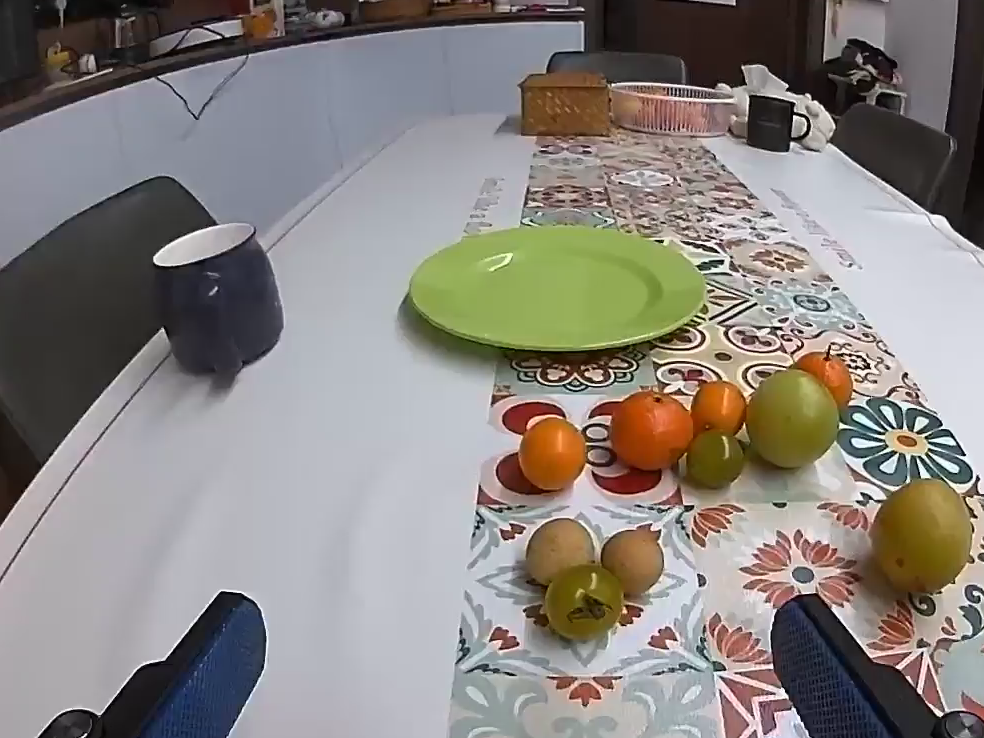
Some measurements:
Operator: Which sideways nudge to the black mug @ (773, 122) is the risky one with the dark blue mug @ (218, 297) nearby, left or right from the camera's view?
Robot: left
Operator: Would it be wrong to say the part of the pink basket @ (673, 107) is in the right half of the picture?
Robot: no
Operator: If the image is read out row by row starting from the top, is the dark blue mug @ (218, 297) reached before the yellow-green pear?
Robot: yes
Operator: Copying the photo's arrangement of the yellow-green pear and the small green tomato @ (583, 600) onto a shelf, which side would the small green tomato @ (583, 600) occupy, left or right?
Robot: left
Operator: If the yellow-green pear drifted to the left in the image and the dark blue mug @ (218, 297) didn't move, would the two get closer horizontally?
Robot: yes
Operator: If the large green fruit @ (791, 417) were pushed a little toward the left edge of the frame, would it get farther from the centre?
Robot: no
